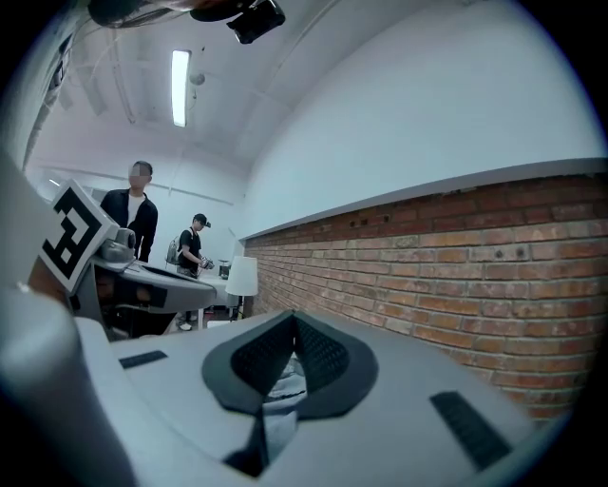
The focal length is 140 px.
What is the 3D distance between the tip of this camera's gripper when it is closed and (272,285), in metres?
1.413

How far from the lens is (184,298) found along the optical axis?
10.2 cm

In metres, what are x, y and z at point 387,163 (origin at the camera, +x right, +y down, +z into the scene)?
(0.367, -0.326, 0.485)

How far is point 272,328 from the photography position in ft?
0.276

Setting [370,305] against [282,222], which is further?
[282,222]

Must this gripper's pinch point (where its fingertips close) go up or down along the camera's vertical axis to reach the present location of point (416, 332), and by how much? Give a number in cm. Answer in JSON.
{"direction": "down", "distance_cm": 29.0}

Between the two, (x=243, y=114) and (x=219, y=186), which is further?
(x=219, y=186)

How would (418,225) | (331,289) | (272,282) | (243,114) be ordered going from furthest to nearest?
(243,114) > (272,282) > (331,289) > (418,225)

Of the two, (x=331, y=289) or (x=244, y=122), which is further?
(x=244, y=122)

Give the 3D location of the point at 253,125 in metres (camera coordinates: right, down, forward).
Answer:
(-0.698, -1.871, 1.845)

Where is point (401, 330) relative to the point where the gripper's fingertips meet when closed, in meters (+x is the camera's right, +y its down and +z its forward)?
(0.428, 0.301, 0.345)

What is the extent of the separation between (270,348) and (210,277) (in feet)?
7.350

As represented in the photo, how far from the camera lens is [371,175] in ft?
1.778

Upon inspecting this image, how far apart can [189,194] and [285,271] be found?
7.810 feet

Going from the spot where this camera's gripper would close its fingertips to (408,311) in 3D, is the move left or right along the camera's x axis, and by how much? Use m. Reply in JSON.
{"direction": "right", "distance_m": 0.448}

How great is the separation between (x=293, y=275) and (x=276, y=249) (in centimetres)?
42.4

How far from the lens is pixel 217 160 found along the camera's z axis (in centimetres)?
245.4

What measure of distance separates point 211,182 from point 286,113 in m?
1.829

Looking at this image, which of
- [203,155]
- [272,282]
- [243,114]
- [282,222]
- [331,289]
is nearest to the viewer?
[331,289]

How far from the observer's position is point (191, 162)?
217.3cm

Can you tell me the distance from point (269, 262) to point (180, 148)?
286.9cm

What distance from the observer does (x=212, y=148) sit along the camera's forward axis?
7.703ft

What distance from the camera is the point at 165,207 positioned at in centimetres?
195.6

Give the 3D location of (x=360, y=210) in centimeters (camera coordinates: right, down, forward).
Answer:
(34.7, -17.7, 73.8)

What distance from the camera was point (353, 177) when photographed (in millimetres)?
626

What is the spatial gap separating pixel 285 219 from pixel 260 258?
0.911 meters

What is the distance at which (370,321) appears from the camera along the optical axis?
572mm
